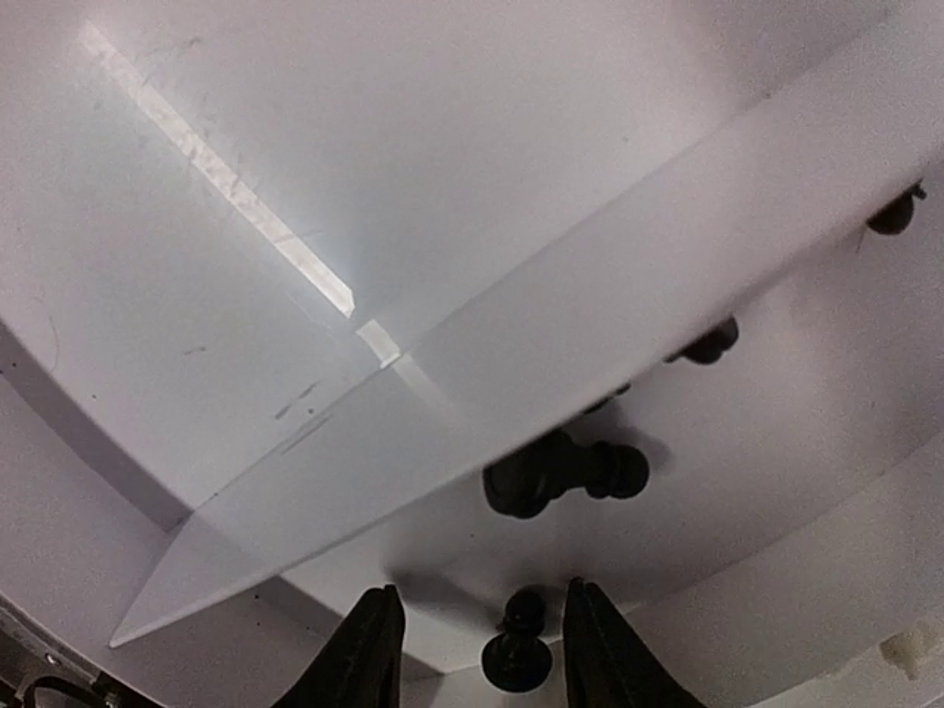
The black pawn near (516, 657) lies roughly 1.4 cm from the fingertips.
